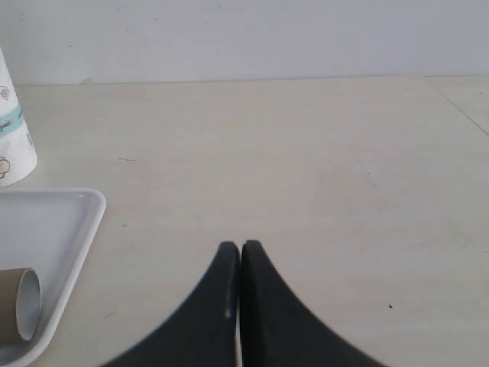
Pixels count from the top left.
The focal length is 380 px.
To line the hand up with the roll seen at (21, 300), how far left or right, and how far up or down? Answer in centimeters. Left: 15.1 cm and down: 10.4 cm
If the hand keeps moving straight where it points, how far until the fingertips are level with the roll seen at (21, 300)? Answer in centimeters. About 11.3 cm
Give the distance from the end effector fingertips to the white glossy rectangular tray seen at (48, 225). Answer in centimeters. About 30.5 cm
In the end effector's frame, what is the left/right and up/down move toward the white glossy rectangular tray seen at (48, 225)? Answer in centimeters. Left: 18.3 cm and down: 10.6 cm
